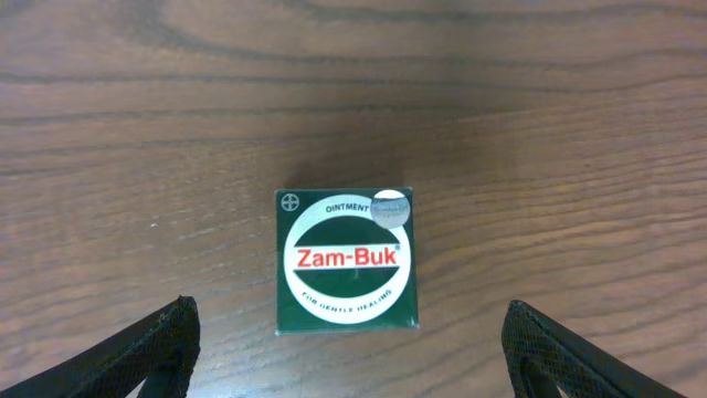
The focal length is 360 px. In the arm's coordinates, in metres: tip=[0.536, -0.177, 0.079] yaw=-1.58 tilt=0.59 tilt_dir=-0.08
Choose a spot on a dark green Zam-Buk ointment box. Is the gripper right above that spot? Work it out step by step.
Dark green Zam-Buk ointment box: at (347, 287)
Spot straight below the gripper: (344, 301)
Gap right in the image ≈ 0.002 m
Gap up in the image ≈ 0.006 m
Image right, in the arm's axes = (cos(yaw), sin(yaw)) = (cos(-1.58), sin(-1.58)) = (-0.009, -1.000)
Image up, in the arm's axes = (-sin(yaw), cos(yaw)) = (1.000, -0.009)
Move = gap right × image right + gap up × image up = 0.002 × (-0.009, -1.000) + 0.006 × (1.000, -0.009) = (0.006, -0.002) m
New position = tip + move = (0.536, -0.177) + (0.006, -0.002) = (0.542, -0.179) m
Distance to move = √(0.006² + (-0.002)²) = 0.006 m
Lined up (within 0.02 m)? 0.006 < 0.02, so yes
